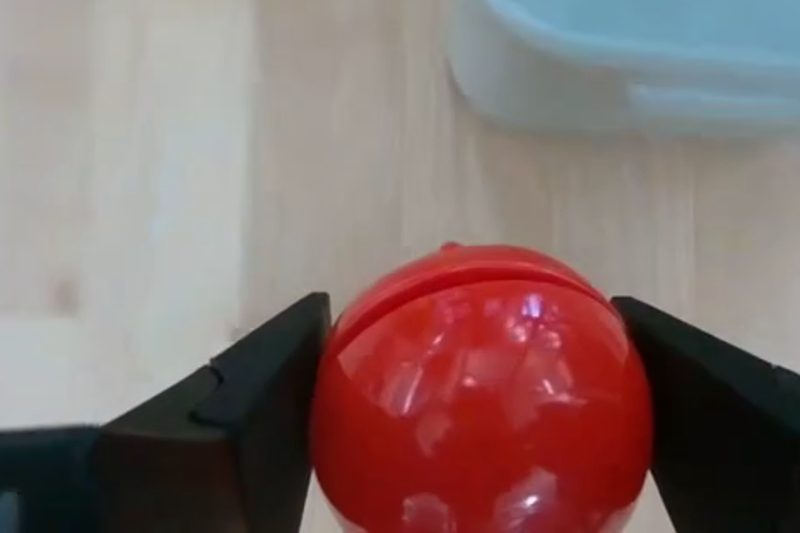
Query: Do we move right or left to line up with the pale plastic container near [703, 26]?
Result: Right
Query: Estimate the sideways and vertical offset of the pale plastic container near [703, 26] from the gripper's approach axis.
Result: Right by 0.078 m; up by 0.057 m
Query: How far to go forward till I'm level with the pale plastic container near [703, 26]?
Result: 0.094 m
